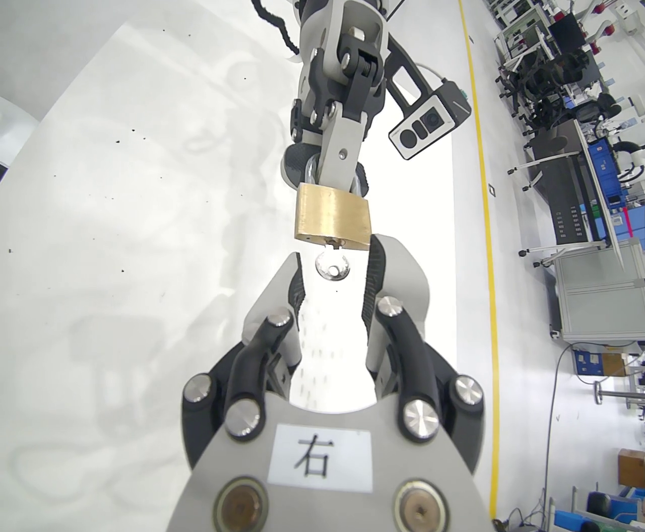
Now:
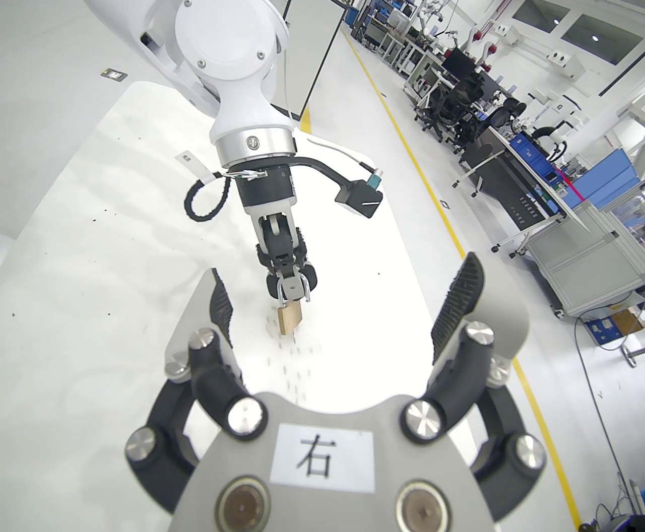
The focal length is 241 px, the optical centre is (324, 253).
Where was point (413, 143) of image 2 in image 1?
[483, 108]
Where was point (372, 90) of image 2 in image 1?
[460, 30]
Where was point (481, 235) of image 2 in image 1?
[515, 234]
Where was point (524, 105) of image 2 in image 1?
[619, 108]
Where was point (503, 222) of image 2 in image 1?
[541, 228]
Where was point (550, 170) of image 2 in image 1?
[617, 192]
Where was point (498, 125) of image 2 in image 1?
[583, 120]
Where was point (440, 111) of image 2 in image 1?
[528, 80]
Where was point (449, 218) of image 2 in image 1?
[490, 207]
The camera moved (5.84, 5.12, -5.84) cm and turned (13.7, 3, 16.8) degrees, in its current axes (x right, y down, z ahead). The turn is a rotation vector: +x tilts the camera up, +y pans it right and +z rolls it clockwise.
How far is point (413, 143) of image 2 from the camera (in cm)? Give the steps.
Same point in image 1: (483, 108)
Lens distortion: too large to triangulate
Estimated depth ≈ 336.3 cm
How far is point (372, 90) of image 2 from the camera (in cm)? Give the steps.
Same point in image 1: (460, 30)
Lens distortion: too large to triangulate
Estimated depth ≈ 409.0 cm
